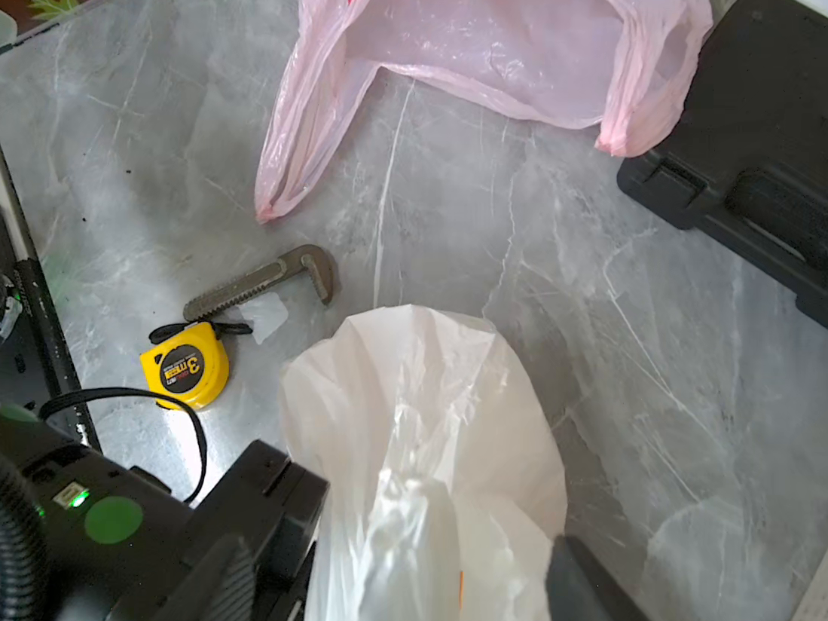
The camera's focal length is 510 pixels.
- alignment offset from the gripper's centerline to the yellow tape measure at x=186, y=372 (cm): 16.2 left, 14.5 down
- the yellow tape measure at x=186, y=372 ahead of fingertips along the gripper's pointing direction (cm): 25.0
